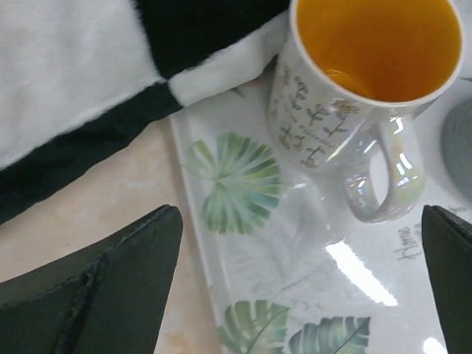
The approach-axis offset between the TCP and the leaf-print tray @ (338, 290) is 3.5 cm.
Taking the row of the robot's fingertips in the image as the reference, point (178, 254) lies below it.
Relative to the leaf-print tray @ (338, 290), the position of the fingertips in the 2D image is higher.
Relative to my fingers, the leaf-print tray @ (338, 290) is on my right.
